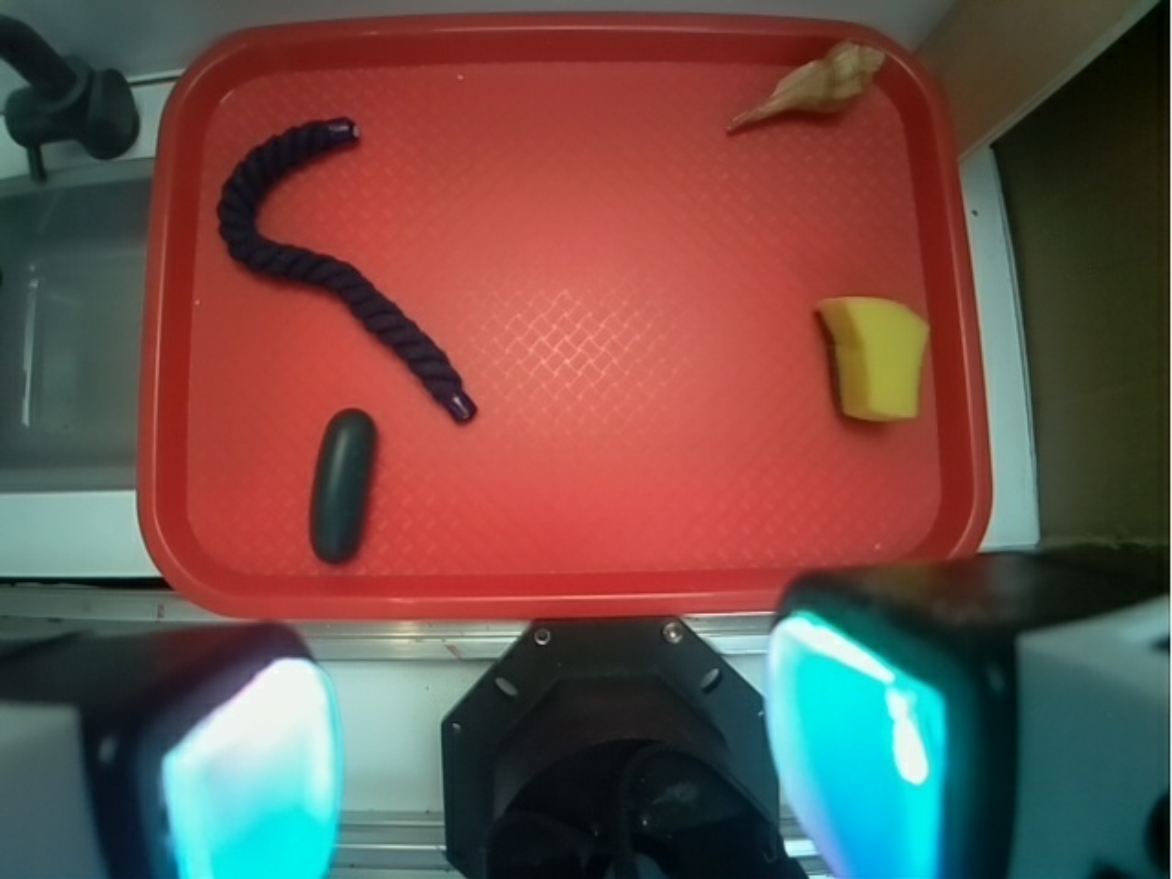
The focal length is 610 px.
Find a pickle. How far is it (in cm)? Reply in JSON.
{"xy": [343, 482], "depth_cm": 29.5}
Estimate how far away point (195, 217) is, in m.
0.32
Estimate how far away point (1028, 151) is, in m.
0.31
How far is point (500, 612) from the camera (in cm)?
29.1
